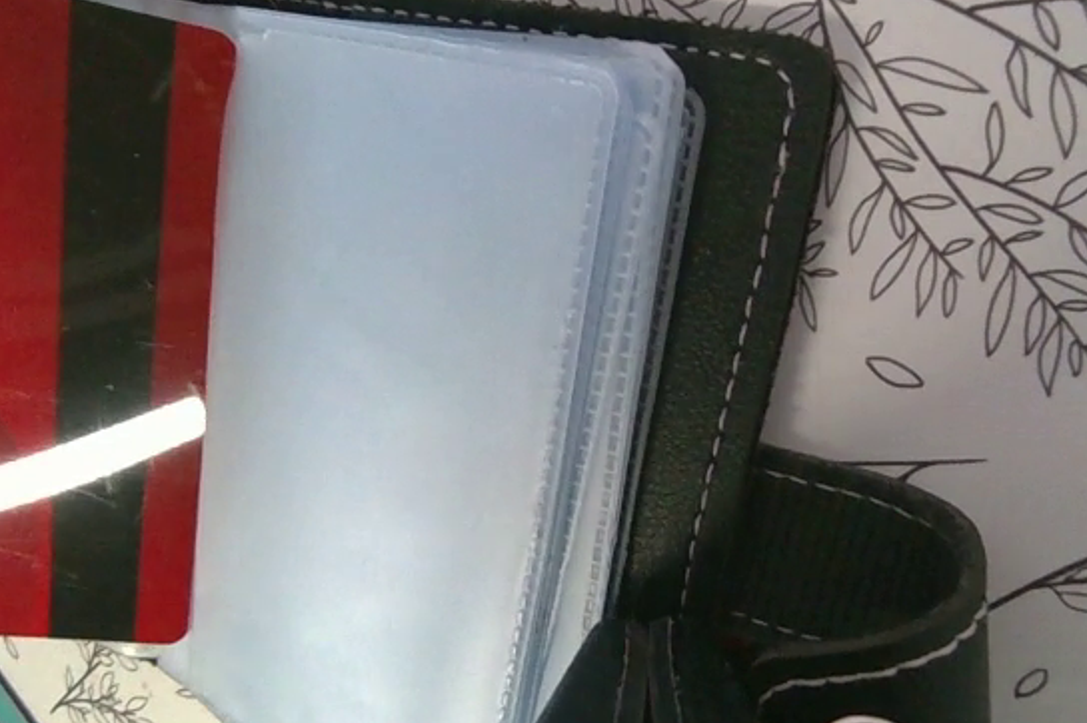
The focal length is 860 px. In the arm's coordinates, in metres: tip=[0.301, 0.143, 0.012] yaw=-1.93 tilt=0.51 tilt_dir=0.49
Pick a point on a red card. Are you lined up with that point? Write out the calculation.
Red card: pixel (6, 108)
Going straight down, the gripper lands at: (677, 647)
Error right in the image ~ -0.068 m
Error up in the image ~ 0.063 m
Image right, in the arm's axes = (cos(yaw), sin(yaw)) = (cos(-1.93), sin(-1.93)) = (-0.352, -0.936)
Image up, in the arm's axes = (-sin(yaw), cos(yaw)) = (0.936, -0.352)
Move = error right * image right + error up * image up = -0.068 * (-0.352, -0.936) + 0.063 * (0.936, -0.352) = (0.083, 0.041) m
Goal = tip + move = (0.301, 0.143) + (0.083, 0.041) = (0.384, 0.184) m
Length of the move = sqrt(0.083**2 + 0.041**2) = 0.093 m
Lined up (within 0.02 m)? 0.093 >= 0.02, so no
